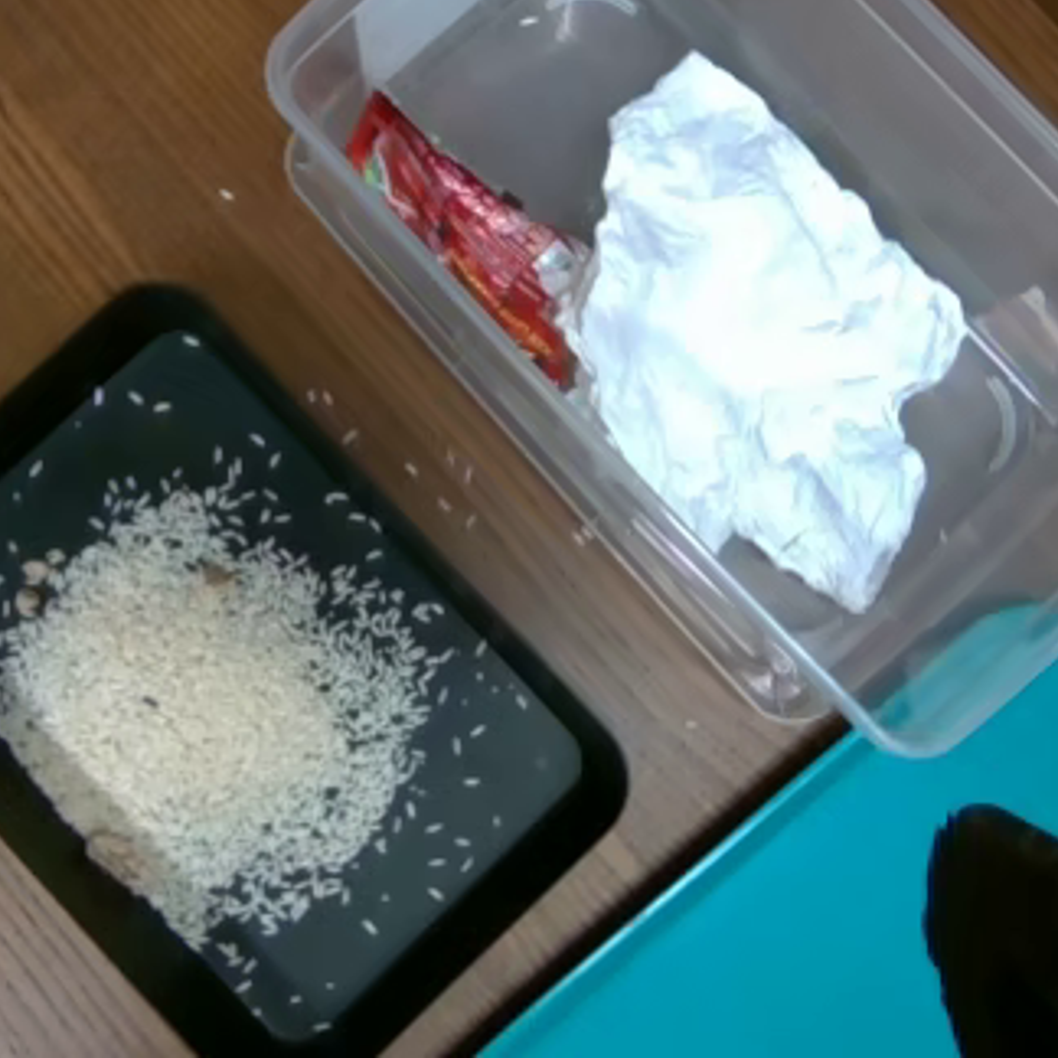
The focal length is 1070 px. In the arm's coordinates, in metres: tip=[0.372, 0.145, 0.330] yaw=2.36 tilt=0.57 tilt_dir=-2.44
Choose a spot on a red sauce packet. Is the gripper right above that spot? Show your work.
Red sauce packet: pixel (484, 240)
Going straight down, the gripper lands at: (377, 650)
Gap right in the picture ≈ 0.040 m
Gap up in the picture ≈ 0.165 m
Picture right, in the arm's axes = (cos(yaw), sin(yaw)) = (cos(2.36), sin(2.36)) = (-0.710, 0.704)
Picture up, in the arm's axes = (-sin(yaw), cos(yaw)) = (-0.704, -0.710)
Move = gap right × picture right + gap up × picture up = 0.040 × (-0.710, 0.704) + 0.165 × (-0.704, -0.710) = (-0.145, -0.089) m
New position = tip + move = (0.372, 0.145) + (-0.145, -0.089) = (0.227, 0.056) m
Distance to move = √((-0.145)² + (-0.089)²) = 0.170 m
Lined up (within 0.02 m)? 0.170 ≥ 0.02, so no
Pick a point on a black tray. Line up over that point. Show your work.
Black tray: pixel (524, 798)
Going straight down, the gripper lands at: (377, 650)
Gap right in the picture ≈ 0.059 m
Gap up in the picture ≈ -0.058 m
Picture right, in the arm's axes = (cos(yaw), sin(yaw)) = (cos(2.36), sin(2.36)) = (-0.710, 0.704)
Picture up, in the arm's axes = (-sin(yaw), cos(yaw)) = (-0.704, -0.710)
Move = gap right × picture right + gap up × picture up = 0.059 × (-0.710, 0.704) + (-0.058) × (-0.704, -0.710) = (-0.001, 0.083) m
New position = tip + move = (0.372, 0.145) + (-0.001, 0.083) = (0.371, 0.228) m
Distance to move = √((-0.001)² + 0.083²) = 0.083 m
Lined up before moving (within 0.02 m)? 0.083 ≥ 0.02, so no
